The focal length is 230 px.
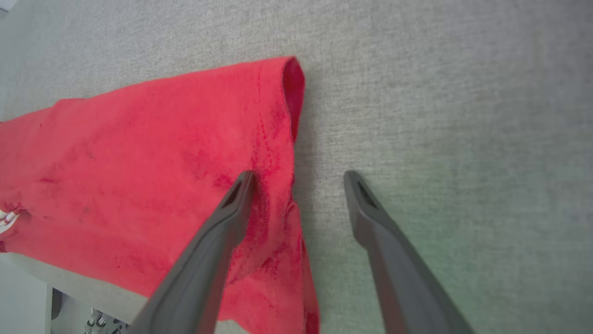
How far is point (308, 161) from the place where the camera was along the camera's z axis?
111 mm

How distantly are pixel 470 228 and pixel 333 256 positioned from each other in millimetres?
58

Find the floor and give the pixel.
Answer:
[28,306]

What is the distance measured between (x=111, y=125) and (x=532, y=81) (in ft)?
0.734

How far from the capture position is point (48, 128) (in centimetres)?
18.9

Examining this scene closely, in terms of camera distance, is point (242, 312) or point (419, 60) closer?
point (419, 60)

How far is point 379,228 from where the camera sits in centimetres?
7.6

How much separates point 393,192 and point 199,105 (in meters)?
0.108

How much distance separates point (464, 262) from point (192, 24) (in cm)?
19.4

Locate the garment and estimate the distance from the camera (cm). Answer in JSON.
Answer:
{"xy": [162, 163], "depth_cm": 13.8}

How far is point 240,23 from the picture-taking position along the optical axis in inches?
5.11

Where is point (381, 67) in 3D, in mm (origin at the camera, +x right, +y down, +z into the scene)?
(39, -42, 101)

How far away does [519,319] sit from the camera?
0.269 ft

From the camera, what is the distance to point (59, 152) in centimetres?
17.3

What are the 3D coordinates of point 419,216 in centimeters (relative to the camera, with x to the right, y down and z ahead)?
(5.3, 2.3, 9.4)

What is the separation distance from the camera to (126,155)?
15.0 cm

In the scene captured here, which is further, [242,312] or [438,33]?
[242,312]

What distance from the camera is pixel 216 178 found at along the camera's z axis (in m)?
0.125

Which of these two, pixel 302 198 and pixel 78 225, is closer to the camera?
pixel 302 198
